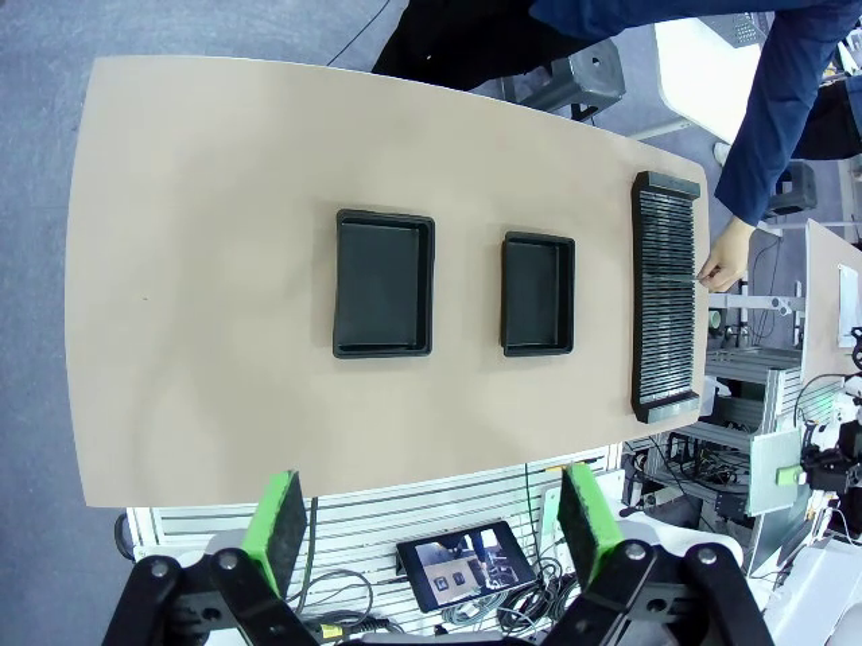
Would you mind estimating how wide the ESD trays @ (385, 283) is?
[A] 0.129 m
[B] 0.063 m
[A]

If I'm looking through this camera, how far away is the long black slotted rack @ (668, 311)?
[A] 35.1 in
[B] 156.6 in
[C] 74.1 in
[A]

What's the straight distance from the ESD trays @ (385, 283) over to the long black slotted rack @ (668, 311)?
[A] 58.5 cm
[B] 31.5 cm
[A]

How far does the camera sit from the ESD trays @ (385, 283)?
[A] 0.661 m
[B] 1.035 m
[A]

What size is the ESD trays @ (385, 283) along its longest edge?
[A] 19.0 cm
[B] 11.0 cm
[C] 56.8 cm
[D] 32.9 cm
[A]

